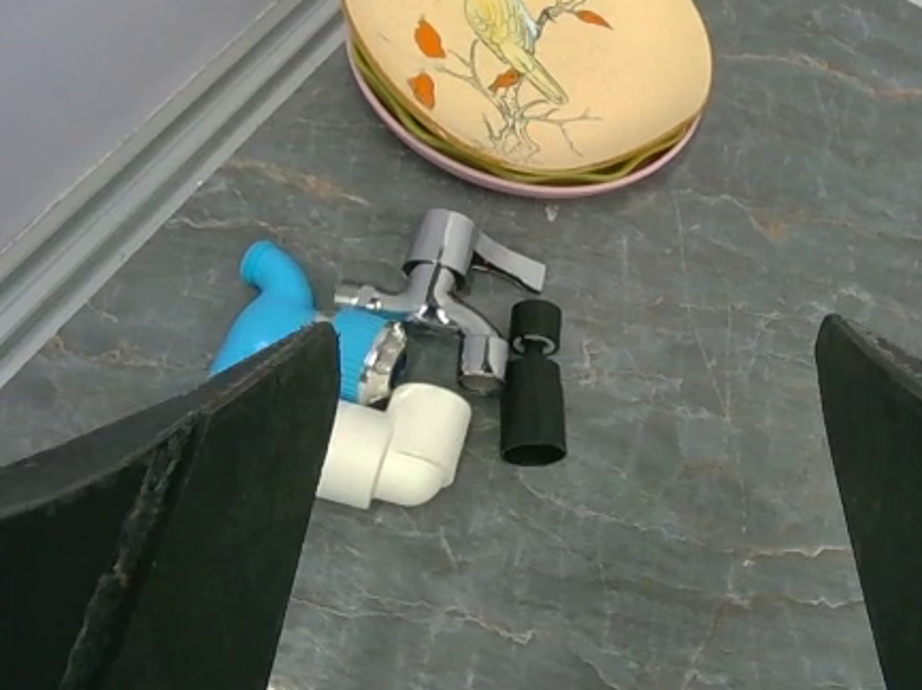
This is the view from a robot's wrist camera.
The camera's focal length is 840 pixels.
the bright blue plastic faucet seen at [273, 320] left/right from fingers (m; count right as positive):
-0.125
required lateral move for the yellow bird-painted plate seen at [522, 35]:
left
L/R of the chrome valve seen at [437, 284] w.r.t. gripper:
left
